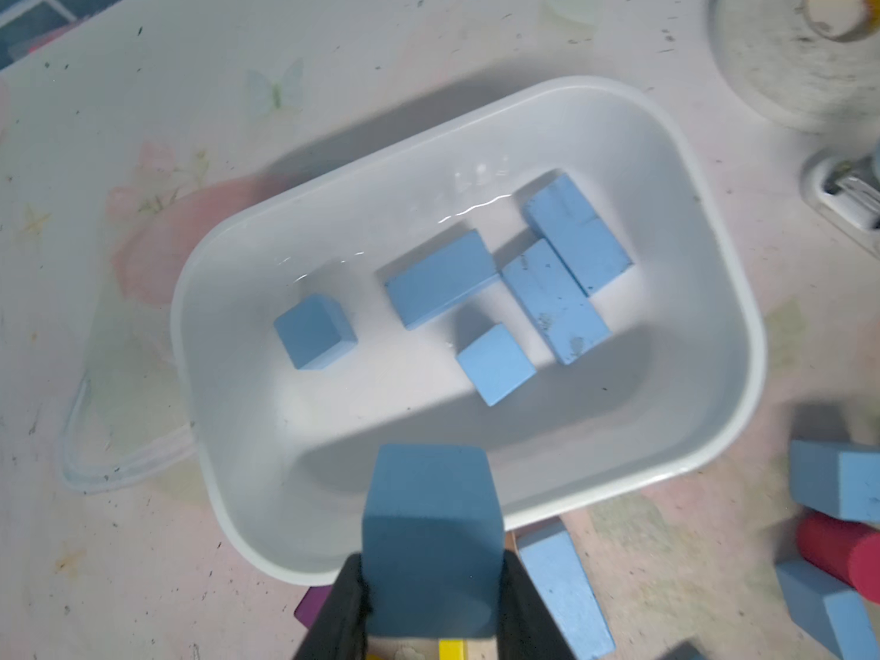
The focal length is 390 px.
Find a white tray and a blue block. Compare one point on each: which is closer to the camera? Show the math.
White tray: pixel (610, 423), depth ~ 21.9 cm
Blue block: pixel (433, 514), depth ~ 8.1 cm
Comparison: 8.1 < 21.9
Closer to the camera: blue block
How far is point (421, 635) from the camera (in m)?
0.08
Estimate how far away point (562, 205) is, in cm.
21.7
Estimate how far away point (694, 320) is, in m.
0.18
